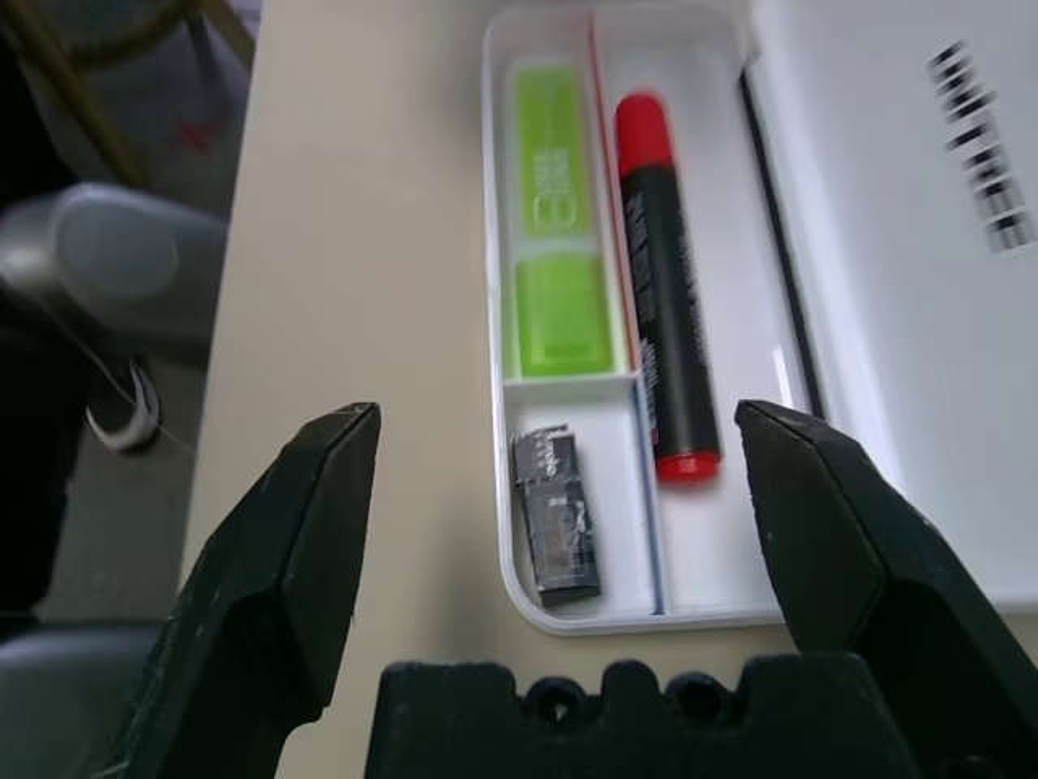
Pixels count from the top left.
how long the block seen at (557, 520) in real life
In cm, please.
4.0 cm
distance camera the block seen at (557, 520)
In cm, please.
15.4 cm
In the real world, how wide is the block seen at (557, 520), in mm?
15 mm
